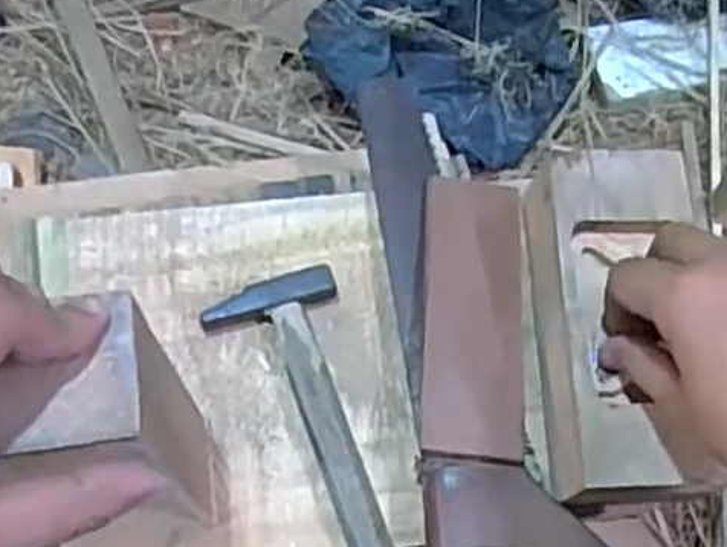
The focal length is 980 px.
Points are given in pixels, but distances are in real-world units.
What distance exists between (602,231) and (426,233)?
0.09 metres

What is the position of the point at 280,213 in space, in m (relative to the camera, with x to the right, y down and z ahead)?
(-0.045, -0.033, 0.540)

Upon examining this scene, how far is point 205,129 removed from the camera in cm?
86.5

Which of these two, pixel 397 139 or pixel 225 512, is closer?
pixel 225 512

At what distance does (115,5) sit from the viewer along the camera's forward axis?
36.78 inches

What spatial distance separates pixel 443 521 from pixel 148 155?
0.51 m

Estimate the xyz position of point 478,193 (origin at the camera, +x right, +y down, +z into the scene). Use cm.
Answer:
(6.3, -4.4, 53.5)

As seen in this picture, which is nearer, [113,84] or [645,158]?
[645,158]

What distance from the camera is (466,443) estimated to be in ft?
1.54

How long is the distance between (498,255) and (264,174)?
0.18m

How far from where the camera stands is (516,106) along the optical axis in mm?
877

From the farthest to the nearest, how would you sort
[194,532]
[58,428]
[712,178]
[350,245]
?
[712,178]
[350,245]
[194,532]
[58,428]

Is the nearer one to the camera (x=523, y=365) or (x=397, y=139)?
(x=523, y=365)

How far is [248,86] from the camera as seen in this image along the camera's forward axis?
90.1 cm

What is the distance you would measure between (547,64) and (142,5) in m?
0.39

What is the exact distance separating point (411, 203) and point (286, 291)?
8.6 cm

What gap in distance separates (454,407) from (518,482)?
4.8cm

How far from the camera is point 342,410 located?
0.50m

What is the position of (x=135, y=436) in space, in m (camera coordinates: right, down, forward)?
(-0.074, 0.053, 0.323)

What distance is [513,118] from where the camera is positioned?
2.850ft

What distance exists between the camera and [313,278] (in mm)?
507

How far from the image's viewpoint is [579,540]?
1.527 ft

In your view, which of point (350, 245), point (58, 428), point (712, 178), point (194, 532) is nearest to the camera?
point (58, 428)
